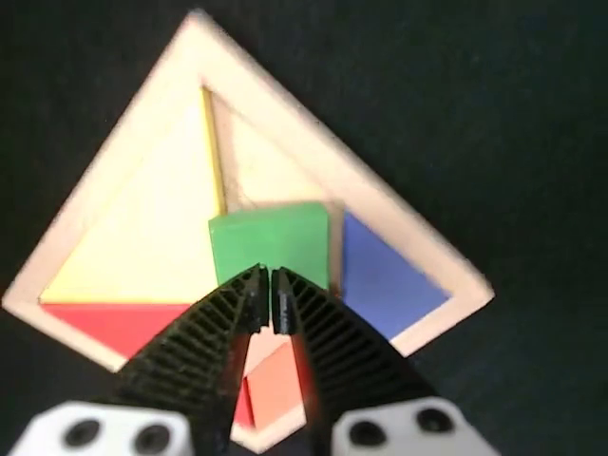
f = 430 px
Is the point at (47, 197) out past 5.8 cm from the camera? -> yes
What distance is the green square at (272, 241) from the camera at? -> around 12.3 cm
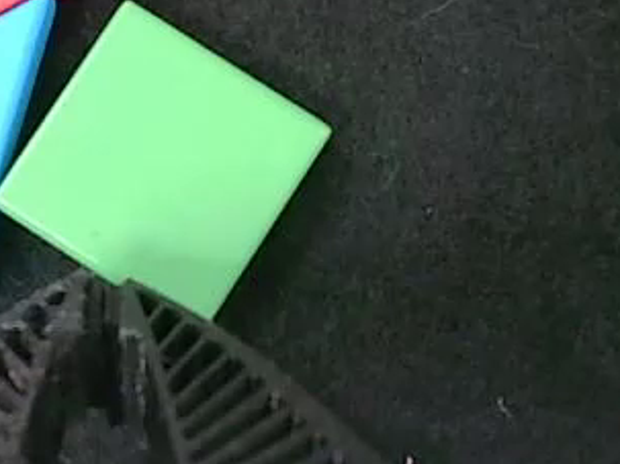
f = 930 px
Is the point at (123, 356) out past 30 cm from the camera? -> no
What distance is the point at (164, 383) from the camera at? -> around 10.4 cm
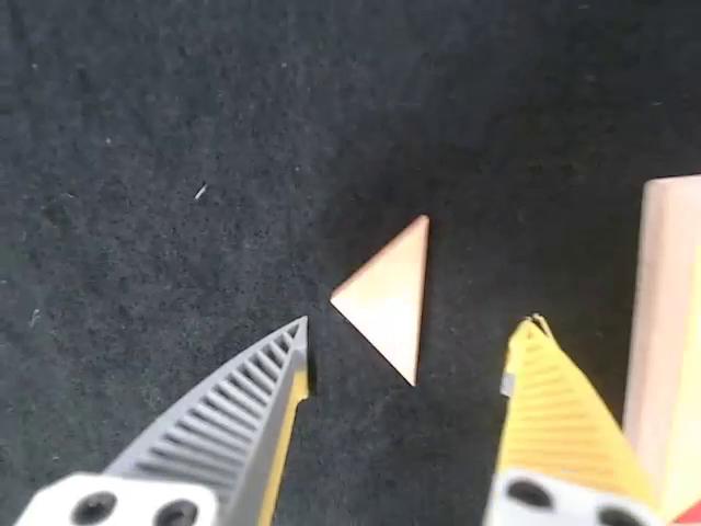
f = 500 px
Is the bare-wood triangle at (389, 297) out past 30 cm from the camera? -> no
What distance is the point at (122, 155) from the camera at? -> around 13.2 cm
